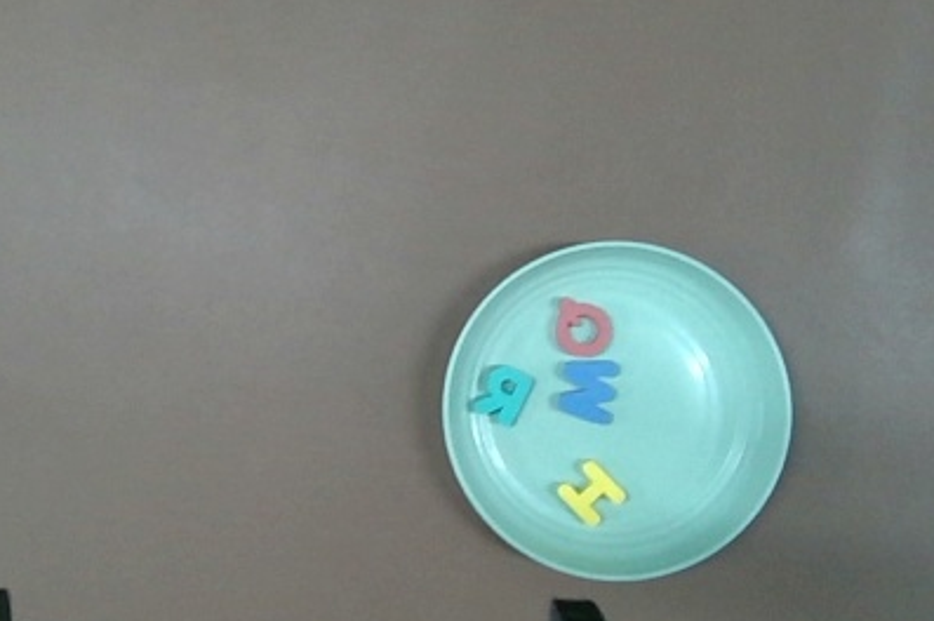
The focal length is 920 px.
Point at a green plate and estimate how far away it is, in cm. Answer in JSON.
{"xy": [617, 405], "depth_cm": 55.3}
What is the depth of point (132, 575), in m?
0.596
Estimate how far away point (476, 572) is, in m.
0.568
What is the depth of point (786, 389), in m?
0.522
